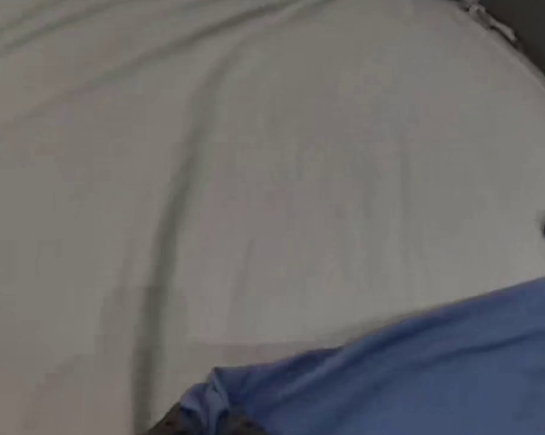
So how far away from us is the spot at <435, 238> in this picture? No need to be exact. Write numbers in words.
Twenty-eight centimetres.
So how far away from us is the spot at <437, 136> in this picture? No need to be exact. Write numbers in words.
Thirty-eight centimetres.
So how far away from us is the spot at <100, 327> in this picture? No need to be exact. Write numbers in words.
Eighteen centimetres.
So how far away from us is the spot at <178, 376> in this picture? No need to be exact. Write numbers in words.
Eighteen centimetres.
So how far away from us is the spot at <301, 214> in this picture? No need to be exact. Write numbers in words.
Twenty-six centimetres.
